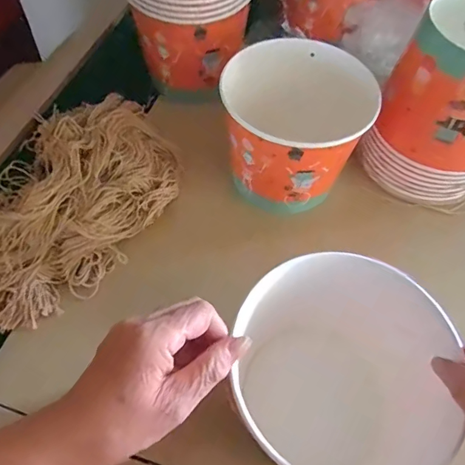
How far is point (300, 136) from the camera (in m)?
0.422
